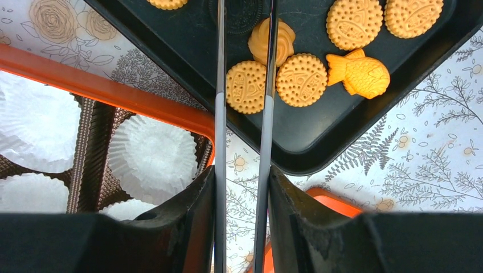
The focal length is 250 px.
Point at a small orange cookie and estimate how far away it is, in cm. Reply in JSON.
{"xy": [302, 73], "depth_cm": 22.4}
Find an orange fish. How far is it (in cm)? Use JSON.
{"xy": [356, 69], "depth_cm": 22.1}
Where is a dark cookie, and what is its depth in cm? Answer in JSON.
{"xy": [242, 22], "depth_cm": 21.8}
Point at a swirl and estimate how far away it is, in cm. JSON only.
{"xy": [258, 38], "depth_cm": 21.4}
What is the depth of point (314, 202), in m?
0.09
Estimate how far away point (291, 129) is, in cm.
25.5
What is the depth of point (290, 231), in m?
0.08
